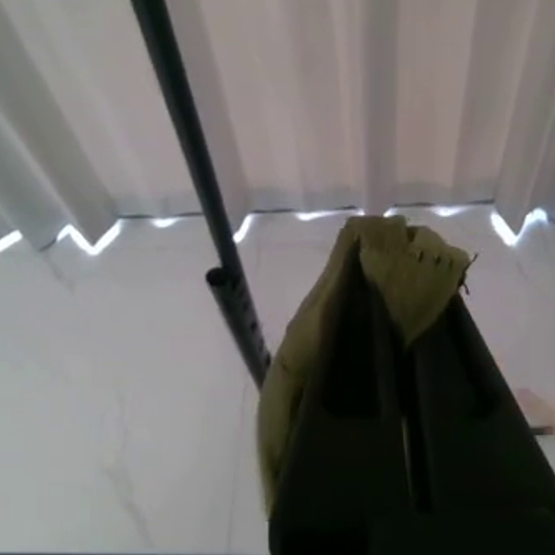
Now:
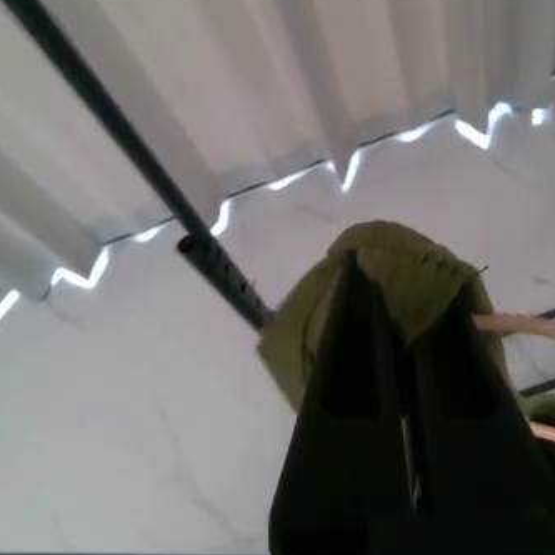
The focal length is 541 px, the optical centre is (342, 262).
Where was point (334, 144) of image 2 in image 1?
[371, 196]
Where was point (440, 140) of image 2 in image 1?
[472, 225]
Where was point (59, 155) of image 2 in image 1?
[110, 123]
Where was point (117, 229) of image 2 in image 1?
[139, 207]
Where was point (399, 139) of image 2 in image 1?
[434, 211]
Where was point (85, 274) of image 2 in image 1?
[93, 239]
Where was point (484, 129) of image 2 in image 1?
[517, 228]
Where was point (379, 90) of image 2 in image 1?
[430, 161]
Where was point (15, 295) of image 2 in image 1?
[17, 237]
